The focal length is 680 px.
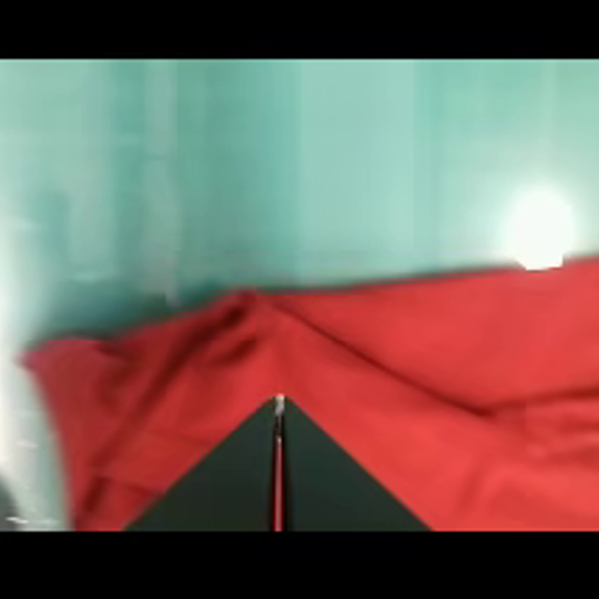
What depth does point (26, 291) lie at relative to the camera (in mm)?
251

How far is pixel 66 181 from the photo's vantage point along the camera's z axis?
0.251 m

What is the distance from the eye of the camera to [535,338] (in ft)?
1.078

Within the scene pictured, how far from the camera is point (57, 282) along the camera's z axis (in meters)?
0.254

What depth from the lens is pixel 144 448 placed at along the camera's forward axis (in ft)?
0.886

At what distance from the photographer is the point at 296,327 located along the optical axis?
0.942ft

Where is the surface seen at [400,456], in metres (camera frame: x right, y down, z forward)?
(0.047, 0.073, 0.313)

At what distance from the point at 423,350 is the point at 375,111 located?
0.356 feet

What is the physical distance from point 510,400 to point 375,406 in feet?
0.237

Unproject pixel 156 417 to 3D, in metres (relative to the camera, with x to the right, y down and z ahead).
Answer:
(-0.058, 0.048, 0.270)

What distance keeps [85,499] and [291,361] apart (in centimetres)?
10.0

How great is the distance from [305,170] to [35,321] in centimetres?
12.4

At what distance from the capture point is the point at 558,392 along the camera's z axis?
0.336m

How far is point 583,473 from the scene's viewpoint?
344 millimetres

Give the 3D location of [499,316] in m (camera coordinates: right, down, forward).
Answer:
(0.094, 0.008, 0.322)

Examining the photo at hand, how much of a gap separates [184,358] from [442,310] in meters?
0.121

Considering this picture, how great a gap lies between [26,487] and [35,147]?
130 millimetres

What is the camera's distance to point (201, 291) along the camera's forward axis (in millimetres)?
274
